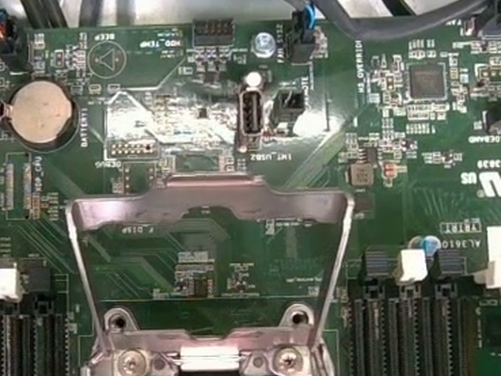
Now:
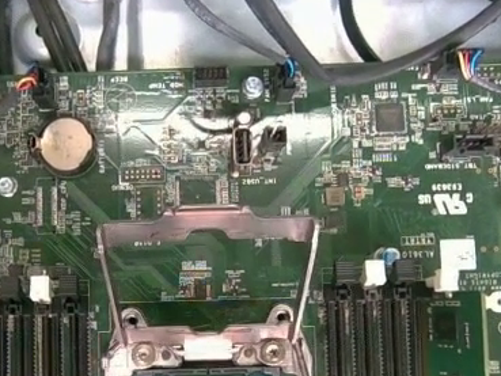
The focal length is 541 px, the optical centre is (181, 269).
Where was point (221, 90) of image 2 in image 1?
[226, 49]
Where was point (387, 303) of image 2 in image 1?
[426, 302]
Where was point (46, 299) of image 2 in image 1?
[14, 296]
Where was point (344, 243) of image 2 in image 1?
[372, 231]
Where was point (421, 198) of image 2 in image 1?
[465, 177]
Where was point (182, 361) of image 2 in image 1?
[178, 372]
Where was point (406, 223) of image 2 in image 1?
[447, 206]
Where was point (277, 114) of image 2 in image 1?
[292, 78]
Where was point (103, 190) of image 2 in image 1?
[86, 168]
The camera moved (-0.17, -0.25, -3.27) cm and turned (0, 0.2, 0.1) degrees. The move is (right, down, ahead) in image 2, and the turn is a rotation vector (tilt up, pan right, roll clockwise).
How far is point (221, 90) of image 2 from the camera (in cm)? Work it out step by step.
In image 1: (226, 49)
Lens distortion: small
With the camera's turn undone = (226, 49) rotated by (0, -0.2, -0.1) degrees = (224, 49)
Parallax in y = 49 - 90 = -41 px
Pixels from centre = 49 - 269 = -220 px
Depth = (focal length × move down - pixels from centre × move ahead) / parallax = (541 × (-0.25) - (-220) × (-3.27)) / (-41) = (-135.25 - 719.4) / (-41) = -854.65 / (-41) = 20.8 cm
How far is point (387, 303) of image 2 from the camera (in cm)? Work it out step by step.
In image 1: (426, 302)
Lens distortion: small
With the camera's turn undone = (426, 302) rotated by (0, -0.2, -0.1) degrees = (424, 302)
Parallax in x = 424 - 387 = 37 px
Pixels from centre = 424 - 181 = 243 px
Depth = (focal length × move right - pixels from centre × move ahead) / parallax = (541 × (-0.17) - 243 × (-3.27)) / 37 = (-91.97 - (-794.61)) / 37 = 702.64 / 37 = 19.0 cm
